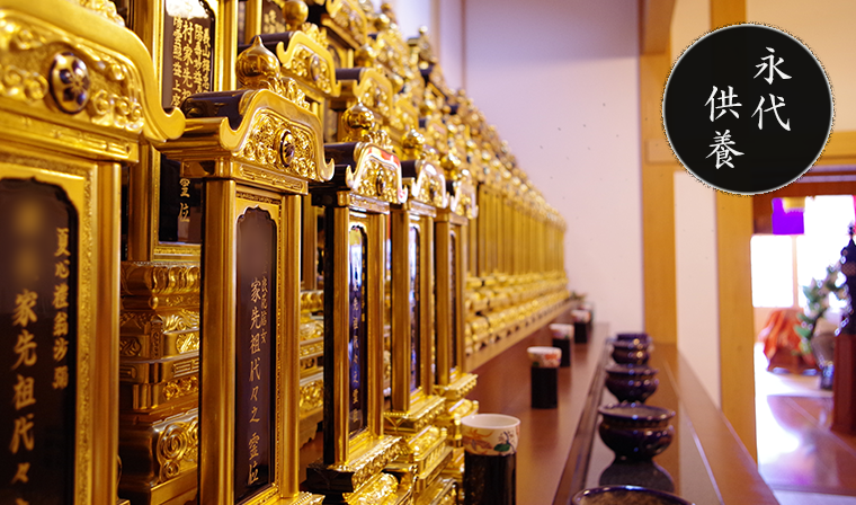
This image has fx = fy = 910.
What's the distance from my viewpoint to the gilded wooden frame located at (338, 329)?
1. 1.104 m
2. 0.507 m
1.
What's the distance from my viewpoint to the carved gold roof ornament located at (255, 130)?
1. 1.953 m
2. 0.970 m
2.
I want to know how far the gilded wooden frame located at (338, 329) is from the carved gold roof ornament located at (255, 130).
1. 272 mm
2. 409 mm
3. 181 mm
1.
